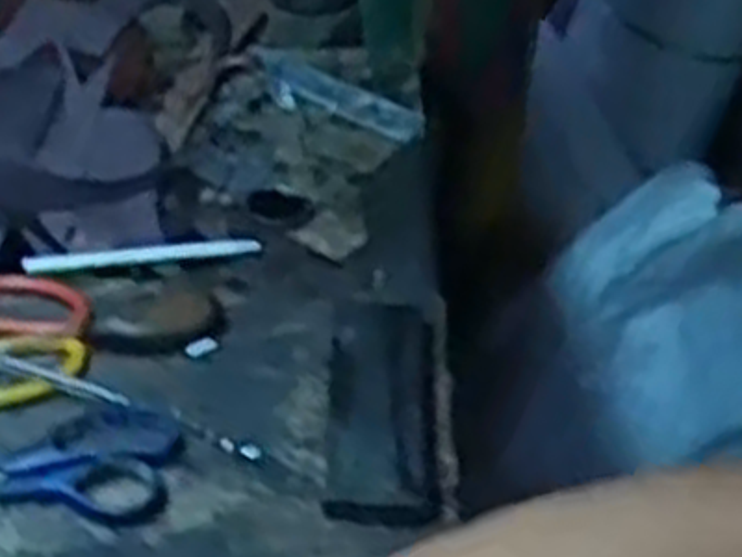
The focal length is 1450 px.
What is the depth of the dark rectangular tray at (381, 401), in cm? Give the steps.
Edge pixels: (392, 303), (380, 525)
Physical size ≈ 11.8 cm
Apparent size = √((392 − 380)² + (525 − 303)²) = 222 px
Depth = focal length × physical size ÷ apparent size = 1450 × 11.8 ÷ 222 = 77.1 cm
